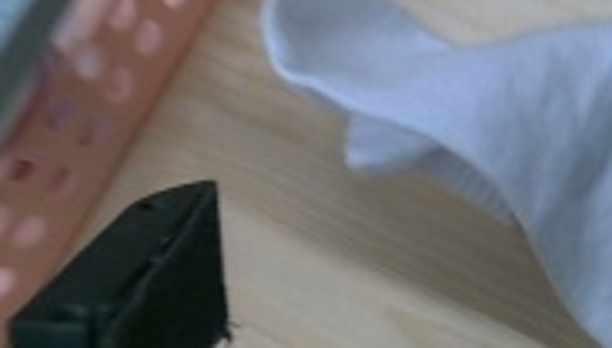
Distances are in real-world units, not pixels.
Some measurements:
distance from point [172, 125] to point [275, 138] ... 3.2 centimeters
3D dist the white sock near [576, 182] to point [252, 309] ... 9.3 centimeters
farthest of the white sock near [576, 182] and point [172, 125] ... point [172, 125]
